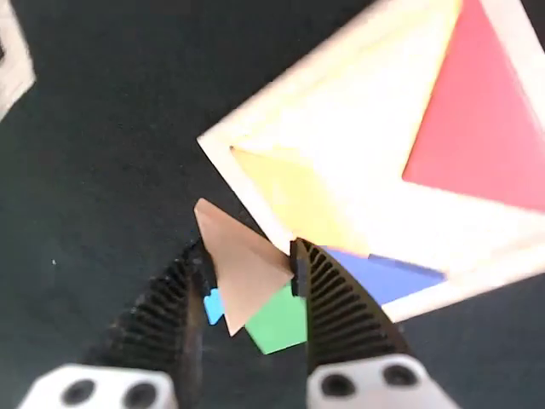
The tray at 477,278 vs the red triangle at 485,127, which is nearer the lens? Return JSON. Answer: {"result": "red triangle"}
closer to camera: the surface at 15,201 or the surface at 245,379? Return JSON. Answer: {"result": "surface at 15,201"}
Need depth of the surface at 94,194 from the camera. [inches] No need to be exact. Return JSON. Answer: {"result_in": 8}
distance from the tray at 477,278 to the surface at 534,355? [inches] No need to be exact. Return JSON. Answer: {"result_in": 3}
Are the camera and the surface at 496,186 separated by more than 15 inches? Return JSON. Answer: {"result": false}
